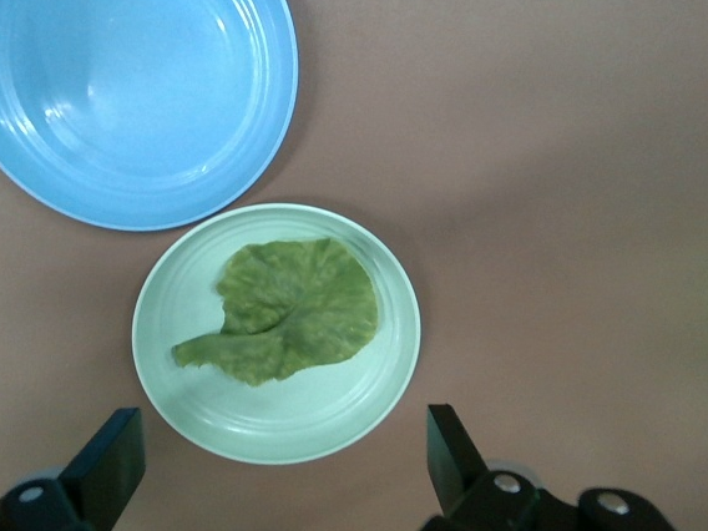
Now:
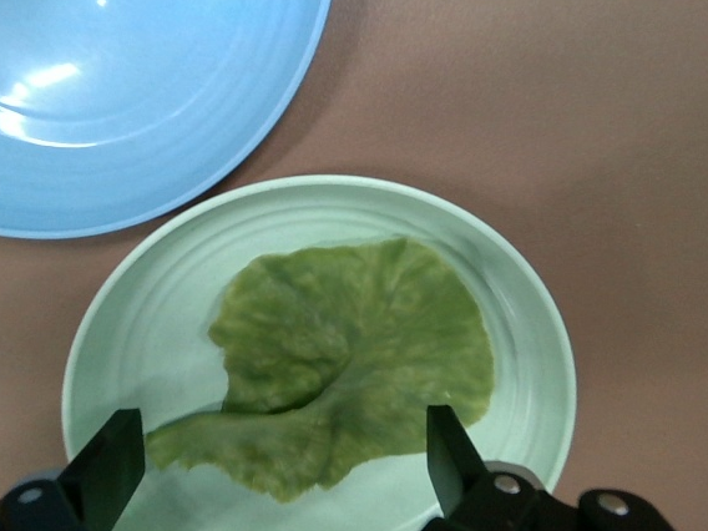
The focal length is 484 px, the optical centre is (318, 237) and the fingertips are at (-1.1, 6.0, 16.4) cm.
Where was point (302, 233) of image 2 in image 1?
[271, 232]
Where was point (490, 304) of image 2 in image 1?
[378, 277]
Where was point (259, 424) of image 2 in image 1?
[242, 340]
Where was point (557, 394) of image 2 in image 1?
[411, 333]
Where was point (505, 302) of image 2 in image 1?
[386, 277]
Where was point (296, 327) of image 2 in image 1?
[266, 285]
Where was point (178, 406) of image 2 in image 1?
[195, 330]
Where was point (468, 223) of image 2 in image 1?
[363, 234]
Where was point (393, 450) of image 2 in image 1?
[320, 361]
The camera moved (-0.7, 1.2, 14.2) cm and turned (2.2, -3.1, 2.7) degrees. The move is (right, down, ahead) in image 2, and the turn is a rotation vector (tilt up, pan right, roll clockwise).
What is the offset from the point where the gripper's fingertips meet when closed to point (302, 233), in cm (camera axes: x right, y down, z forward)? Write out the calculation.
Same point in image 1: (271, 232)
Lens distortion: small
With the camera's turn undone = (271, 232) rotated by (-2.2, 3.1, -2.7) degrees = (298, 252)
Parallax in y = 252 − 233 = 19 px
Pixels from centre = 252 − 237 = 15 px
Depth = (focal length × move down − pixels from centre × move ahead) / parallax = (484 × 1.2 − 15 × 14.2) / 19 = (580.8 − 213) / 19 = 367.8 / 19 = 19.4 cm
Right of the camera = (x − centre x) × depth / focal length = (302 − 318) × 19.4 / 484 = -0.6 cm
Down from the camera = (y − centre y) × depth / focal length = (233 − 237) × 19.4 / 484 = -0.2 cm
From the fingertips = (right, down, depth) − fingertips = (-0.6, -0.2, 19.4) − (-1.1, 6.0, 16.4) = (0.5, -6.2, 3.0) cm
Between the fingers? no
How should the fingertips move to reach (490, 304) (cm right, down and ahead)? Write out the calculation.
Same point in image 1: (378, 277)
Lens distortion: small
With the camera's turn undone = (378, 277) rotated by (-2.2, 3.1, -2.7) degrees = (407, 293)
Parallax in x = 407 − 490 = -83 px
Pixels from centre = 407 − 318 = 89 px
Depth = (focal length × move right − pixels from centre × move ahead) / parallax = (484 × (-0.7) − 89 × 14.2) / (-83) = (-338.8 − 1263.8) / (-83) = -1602.6 / (-83) = 19.3 cm
Right of the camera = (x − centre x) × depth / focal length = (490 − 318) × 19.3 / 484 = 6.9 cm
Down from the camera = (y − centre y) × depth / focal length = (304 − 237) × 19.3 / 484 = 2.7 cm
From the fingertips = (right, down, depth) − fingertips = (6.9, 2.7, 19.3) − (-1.1, 6.0, 16.4) = (8.0, -3.3, 2.9) cm
Between the fingers? no
